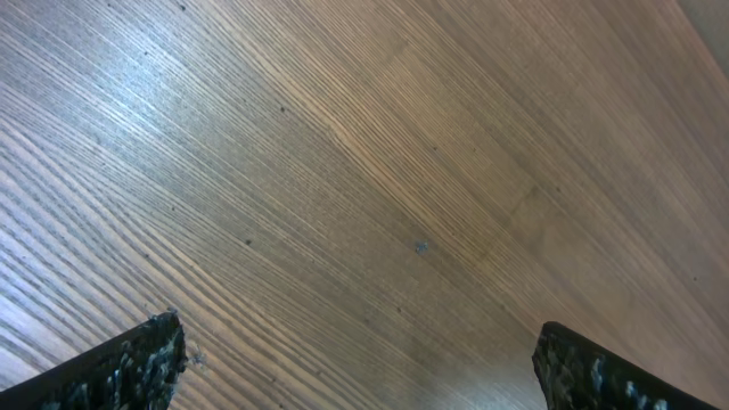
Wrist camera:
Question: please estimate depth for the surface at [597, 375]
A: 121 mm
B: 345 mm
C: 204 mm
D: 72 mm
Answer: D

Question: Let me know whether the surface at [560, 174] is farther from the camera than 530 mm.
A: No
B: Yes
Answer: A

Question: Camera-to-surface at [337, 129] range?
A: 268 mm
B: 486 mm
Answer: A

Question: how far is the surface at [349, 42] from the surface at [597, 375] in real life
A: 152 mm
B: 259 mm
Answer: B

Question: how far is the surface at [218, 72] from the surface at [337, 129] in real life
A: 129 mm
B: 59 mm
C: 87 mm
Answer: C

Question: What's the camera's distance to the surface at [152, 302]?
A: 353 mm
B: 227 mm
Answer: B

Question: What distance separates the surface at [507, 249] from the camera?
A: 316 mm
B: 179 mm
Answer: A

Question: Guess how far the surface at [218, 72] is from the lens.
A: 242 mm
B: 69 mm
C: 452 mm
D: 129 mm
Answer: A

